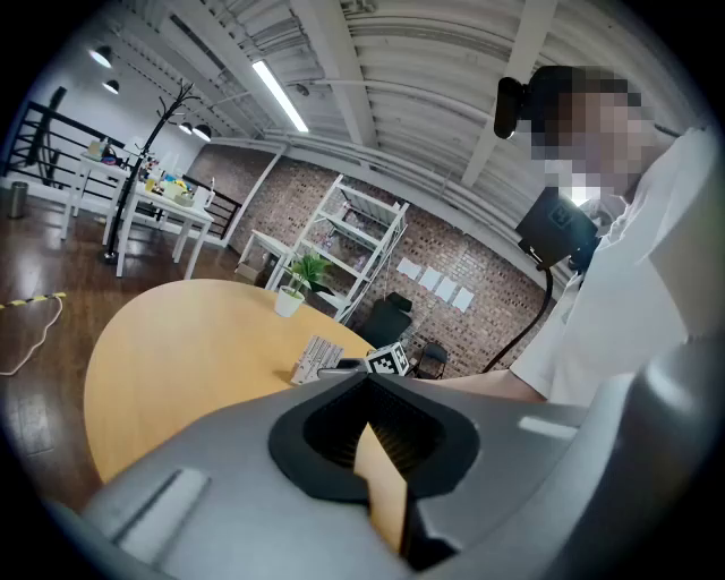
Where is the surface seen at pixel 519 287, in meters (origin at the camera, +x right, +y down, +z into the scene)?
(2.356, -0.035, 2.090)

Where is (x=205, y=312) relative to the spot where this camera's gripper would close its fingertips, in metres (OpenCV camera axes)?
(-0.458, 0.011, 0.271)

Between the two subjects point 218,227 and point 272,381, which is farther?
point 218,227

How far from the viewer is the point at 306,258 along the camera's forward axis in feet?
2.04

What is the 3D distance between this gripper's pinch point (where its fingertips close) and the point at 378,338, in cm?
197.7

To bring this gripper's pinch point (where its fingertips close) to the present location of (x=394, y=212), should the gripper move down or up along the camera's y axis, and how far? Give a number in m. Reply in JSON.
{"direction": "up", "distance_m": 0.925}

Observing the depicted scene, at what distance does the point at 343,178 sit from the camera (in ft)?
8.75

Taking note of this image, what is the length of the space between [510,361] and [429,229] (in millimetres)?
2426

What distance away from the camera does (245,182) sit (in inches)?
121.99

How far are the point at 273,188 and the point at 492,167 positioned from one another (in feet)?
12.29

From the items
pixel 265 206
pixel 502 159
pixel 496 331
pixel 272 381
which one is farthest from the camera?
pixel 265 206

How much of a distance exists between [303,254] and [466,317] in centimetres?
275.7

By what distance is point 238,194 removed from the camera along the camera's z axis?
3.11 metres

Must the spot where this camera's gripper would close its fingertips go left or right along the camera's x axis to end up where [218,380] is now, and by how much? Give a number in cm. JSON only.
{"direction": "left", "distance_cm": 29.1}

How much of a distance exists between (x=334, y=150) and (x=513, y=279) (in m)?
3.51

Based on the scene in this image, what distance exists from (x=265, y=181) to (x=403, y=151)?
2.85 meters

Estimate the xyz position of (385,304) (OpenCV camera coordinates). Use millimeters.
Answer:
(264, 185, 2131)

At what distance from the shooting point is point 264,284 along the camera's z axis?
242.7 centimetres

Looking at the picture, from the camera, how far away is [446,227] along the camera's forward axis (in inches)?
91.76

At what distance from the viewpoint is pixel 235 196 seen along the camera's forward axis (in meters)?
3.12

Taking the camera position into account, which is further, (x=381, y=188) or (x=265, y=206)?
(x=265, y=206)

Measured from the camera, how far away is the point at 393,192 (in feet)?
8.08

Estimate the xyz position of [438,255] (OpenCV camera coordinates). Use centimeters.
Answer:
(107.8, -49.5, 235.0)

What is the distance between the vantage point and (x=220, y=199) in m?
2.87

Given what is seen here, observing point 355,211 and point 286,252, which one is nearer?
point 286,252

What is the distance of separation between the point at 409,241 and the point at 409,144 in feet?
4.75

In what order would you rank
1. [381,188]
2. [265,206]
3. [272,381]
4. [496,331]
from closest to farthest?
[272,381] < [496,331] < [381,188] < [265,206]
